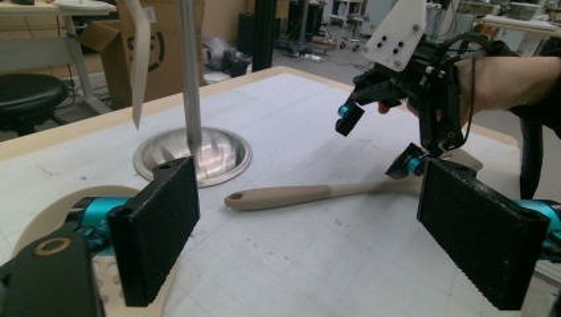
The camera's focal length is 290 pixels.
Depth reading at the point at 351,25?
As far as I can tell, the point at 351,25 is 4.69 m from the camera.
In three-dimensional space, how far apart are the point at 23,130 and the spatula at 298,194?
As the crow flies, the point at 23,130 to the spatula at 298,194 is 1.12 m.
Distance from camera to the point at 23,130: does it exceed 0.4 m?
Yes
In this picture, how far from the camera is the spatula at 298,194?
From the viewpoint of this photo, the spatula at 298,194 is 0.31 m away.
